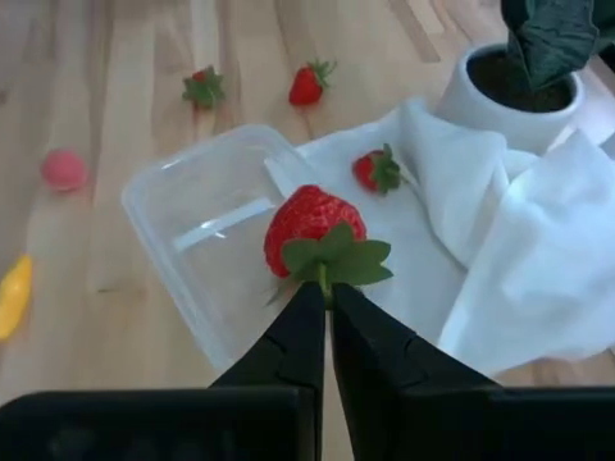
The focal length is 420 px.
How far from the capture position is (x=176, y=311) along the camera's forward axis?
0.281 meters

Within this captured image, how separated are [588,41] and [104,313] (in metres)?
0.354

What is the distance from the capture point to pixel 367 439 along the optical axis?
7.5 cm

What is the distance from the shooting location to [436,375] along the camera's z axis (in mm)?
62

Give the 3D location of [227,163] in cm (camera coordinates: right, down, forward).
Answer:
(-6.3, -5.3, 32.6)

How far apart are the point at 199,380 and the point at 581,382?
244 millimetres

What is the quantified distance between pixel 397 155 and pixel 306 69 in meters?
0.119

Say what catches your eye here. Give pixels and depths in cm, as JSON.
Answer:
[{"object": "red strawberry", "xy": [310, 228], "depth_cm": 13.8}]

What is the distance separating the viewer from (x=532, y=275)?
0.857ft

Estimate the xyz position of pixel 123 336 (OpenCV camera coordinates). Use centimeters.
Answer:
(-12.1, 6.9, 27.0)

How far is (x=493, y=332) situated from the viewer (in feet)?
0.854

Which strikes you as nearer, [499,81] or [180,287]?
[180,287]

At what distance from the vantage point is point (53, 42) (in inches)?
16.99

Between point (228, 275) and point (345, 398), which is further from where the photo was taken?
point (228, 275)

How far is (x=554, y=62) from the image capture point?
0.283 metres

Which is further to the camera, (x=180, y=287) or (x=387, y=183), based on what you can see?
(x=387, y=183)

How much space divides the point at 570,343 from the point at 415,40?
14.06 inches

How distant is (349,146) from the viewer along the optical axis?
36.9cm
